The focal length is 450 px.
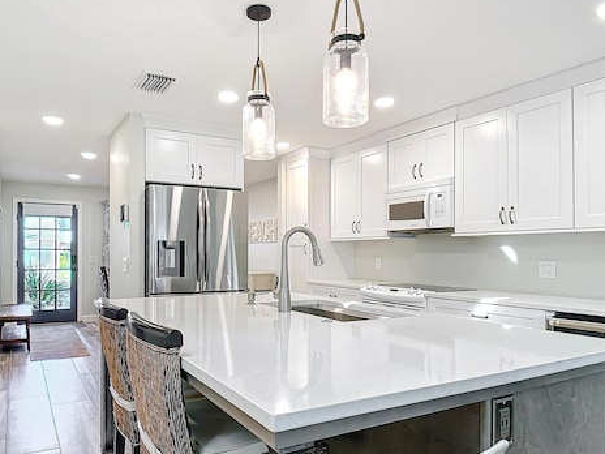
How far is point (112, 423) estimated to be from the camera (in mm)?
2325

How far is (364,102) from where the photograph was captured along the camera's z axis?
69.1 inches

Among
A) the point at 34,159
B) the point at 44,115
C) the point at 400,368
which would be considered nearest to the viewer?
the point at 400,368

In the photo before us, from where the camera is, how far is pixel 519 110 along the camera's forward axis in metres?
3.42

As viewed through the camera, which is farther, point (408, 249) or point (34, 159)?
point (34, 159)

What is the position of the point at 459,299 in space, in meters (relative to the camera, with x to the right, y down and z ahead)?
(1.15, 0.54, 3.38)

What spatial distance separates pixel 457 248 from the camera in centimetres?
425

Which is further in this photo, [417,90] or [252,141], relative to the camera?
[417,90]

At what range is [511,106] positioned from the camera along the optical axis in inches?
137

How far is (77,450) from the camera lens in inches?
101

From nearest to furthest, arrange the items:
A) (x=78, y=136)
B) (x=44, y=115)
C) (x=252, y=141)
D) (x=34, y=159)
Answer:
(x=252, y=141), (x=44, y=115), (x=78, y=136), (x=34, y=159)

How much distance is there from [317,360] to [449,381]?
0.34 meters

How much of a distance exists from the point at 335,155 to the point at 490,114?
1912 mm

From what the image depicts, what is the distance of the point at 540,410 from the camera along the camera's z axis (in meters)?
1.31

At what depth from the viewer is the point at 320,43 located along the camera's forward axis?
2.64 metres

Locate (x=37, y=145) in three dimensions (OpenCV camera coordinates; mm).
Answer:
(-2989, -914, 4917)

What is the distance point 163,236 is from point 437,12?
2621 mm

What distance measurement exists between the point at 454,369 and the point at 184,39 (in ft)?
7.35

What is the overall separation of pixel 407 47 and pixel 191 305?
1941 millimetres

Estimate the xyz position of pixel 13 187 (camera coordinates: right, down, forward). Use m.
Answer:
(-4.87, -0.67, 7.28)

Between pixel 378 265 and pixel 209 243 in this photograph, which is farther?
pixel 378 265

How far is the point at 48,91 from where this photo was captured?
10.8 ft

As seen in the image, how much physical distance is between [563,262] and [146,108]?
3447 millimetres
